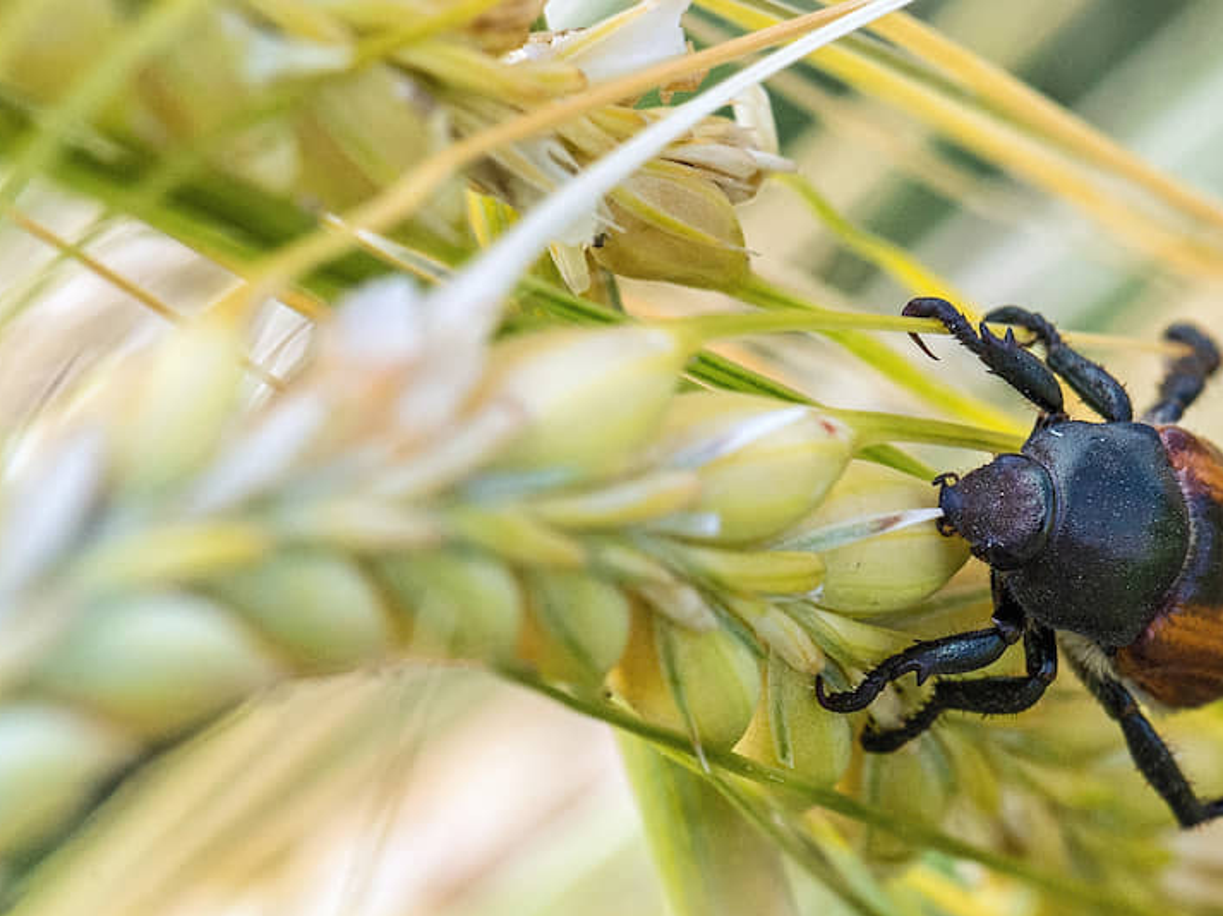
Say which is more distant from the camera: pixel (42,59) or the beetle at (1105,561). Probably the beetle at (1105,561).
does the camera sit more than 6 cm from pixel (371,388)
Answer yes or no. No
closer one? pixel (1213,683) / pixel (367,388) I'd say pixel (367,388).
